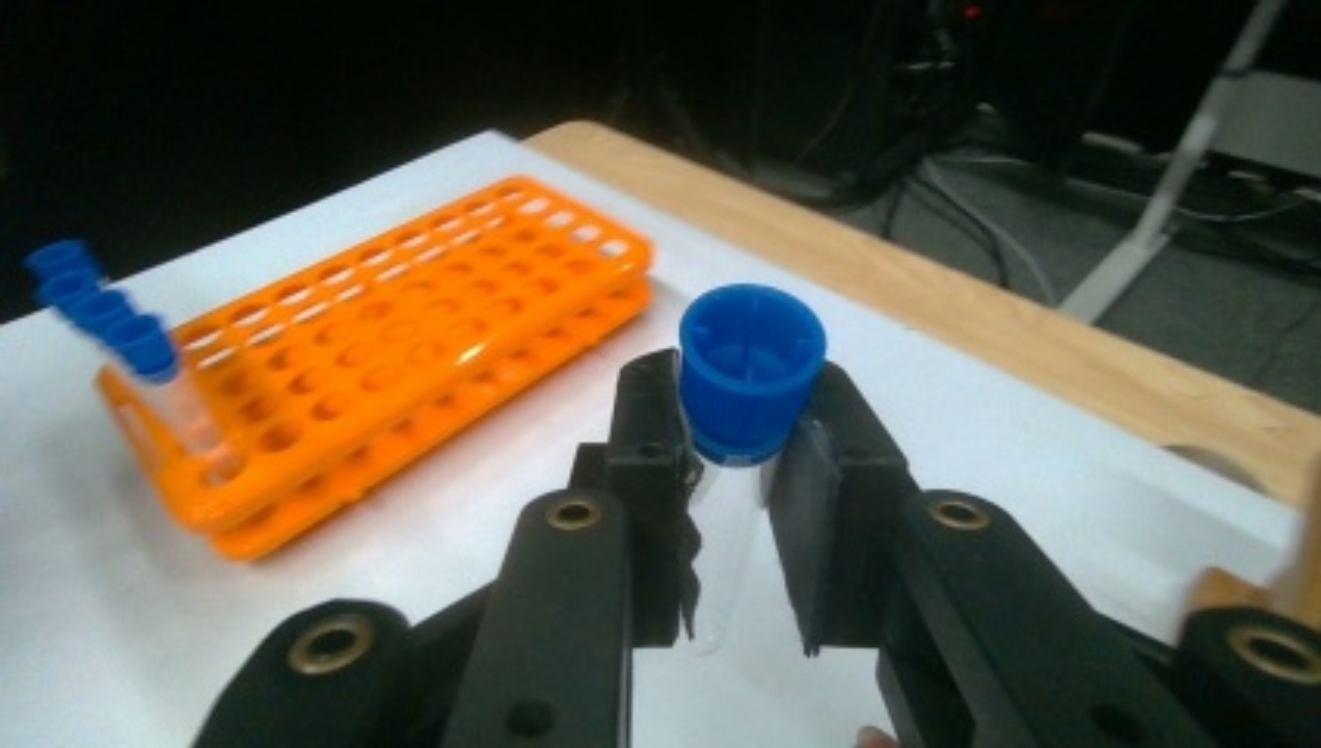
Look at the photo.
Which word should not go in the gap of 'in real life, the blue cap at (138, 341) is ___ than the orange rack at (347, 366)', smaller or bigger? Bigger
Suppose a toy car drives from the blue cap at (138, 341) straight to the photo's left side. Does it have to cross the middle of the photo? No
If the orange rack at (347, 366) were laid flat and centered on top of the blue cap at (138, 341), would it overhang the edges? Yes
